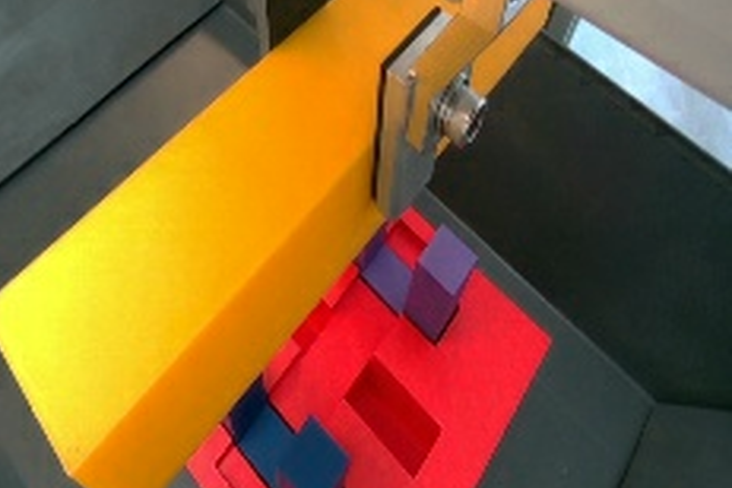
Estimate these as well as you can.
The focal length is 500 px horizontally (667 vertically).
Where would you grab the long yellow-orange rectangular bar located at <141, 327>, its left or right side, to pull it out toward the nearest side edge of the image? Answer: left
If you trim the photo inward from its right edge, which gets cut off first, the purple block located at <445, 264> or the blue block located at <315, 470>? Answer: the purple block
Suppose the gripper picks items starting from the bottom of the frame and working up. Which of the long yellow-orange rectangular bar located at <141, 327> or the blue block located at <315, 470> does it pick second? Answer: the long yellow-orange rectangular bar
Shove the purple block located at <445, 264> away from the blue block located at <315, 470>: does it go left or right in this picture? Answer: right
